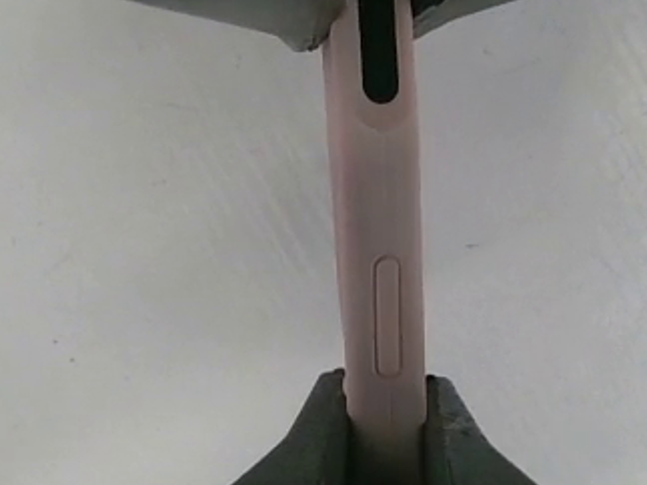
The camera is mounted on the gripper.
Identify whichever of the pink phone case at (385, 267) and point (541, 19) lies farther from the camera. point (541, 19)
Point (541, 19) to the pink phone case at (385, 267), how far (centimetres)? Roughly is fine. 12 centimeters
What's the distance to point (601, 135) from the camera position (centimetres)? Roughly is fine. 21 centimeters
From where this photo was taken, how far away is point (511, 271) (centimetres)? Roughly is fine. 22 centimeters
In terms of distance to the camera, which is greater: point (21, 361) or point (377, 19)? point (21, 361)
